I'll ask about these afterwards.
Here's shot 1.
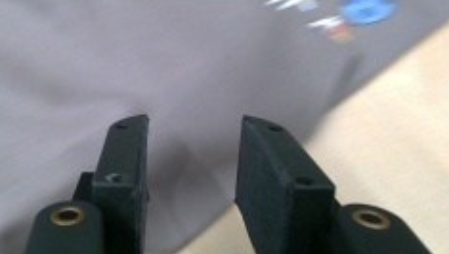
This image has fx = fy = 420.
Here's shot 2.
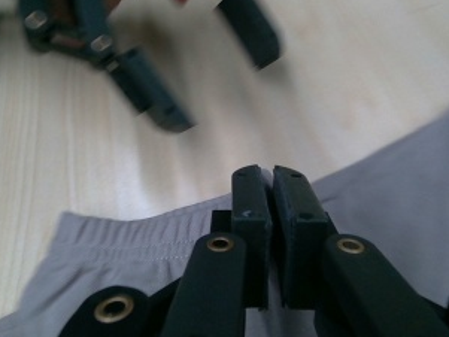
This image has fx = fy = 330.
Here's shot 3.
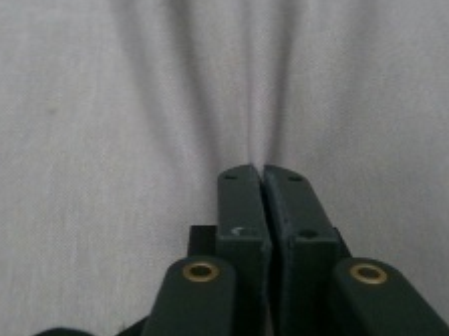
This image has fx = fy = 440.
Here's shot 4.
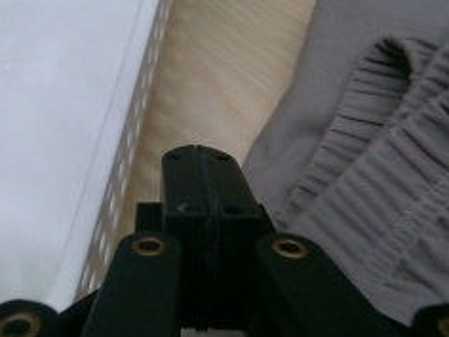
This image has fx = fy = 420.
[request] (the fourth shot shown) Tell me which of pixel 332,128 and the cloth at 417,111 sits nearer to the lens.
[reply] The cloth at 417,111.
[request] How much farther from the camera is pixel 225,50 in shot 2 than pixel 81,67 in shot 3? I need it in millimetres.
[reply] 44 millimeters.
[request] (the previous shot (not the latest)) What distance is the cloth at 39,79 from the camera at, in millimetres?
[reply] 175 millimeters.
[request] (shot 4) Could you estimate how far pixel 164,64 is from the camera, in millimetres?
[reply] 212 millimeters.
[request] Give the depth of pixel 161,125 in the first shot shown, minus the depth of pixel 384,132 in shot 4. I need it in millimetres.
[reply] 29 millimeters.
